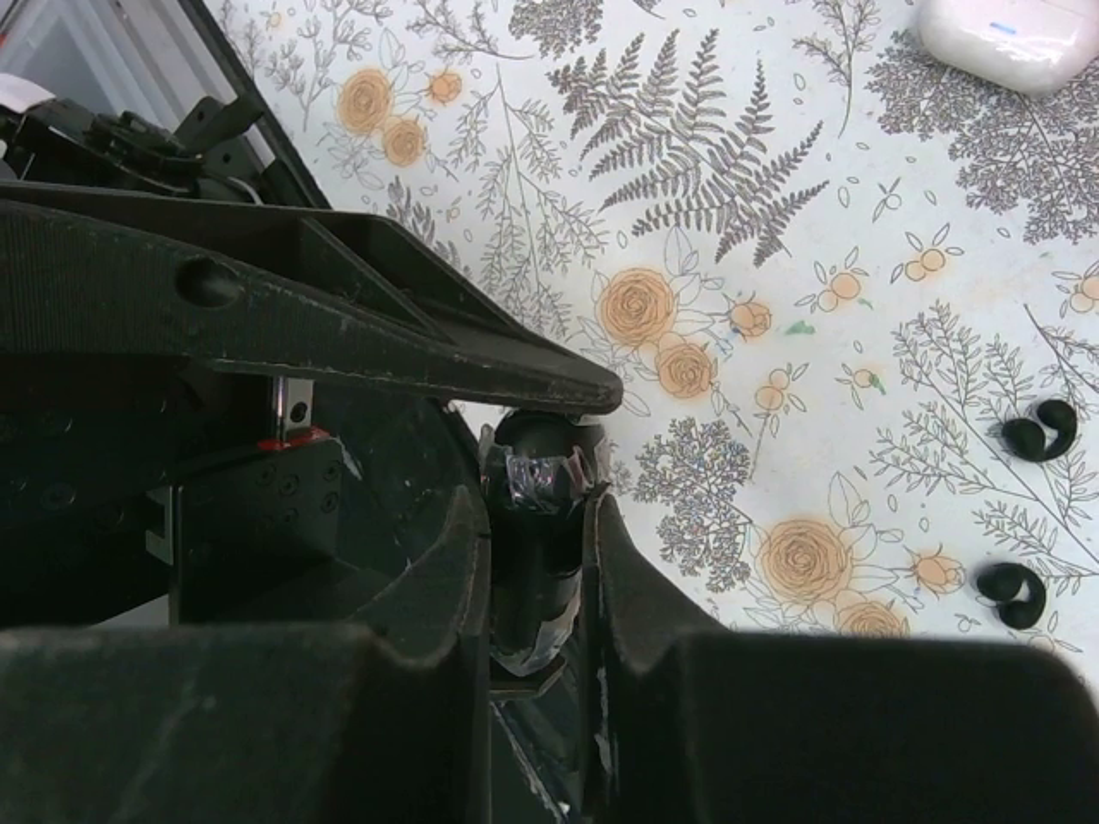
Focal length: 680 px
- If you had to point to where the white charging case at (1027, 47) isn't, would you point left or right of centre?
- left
- To look directly at the white charging case at (1027, 47), should a person sharing the camera's viewpoint turn left or right?
- right
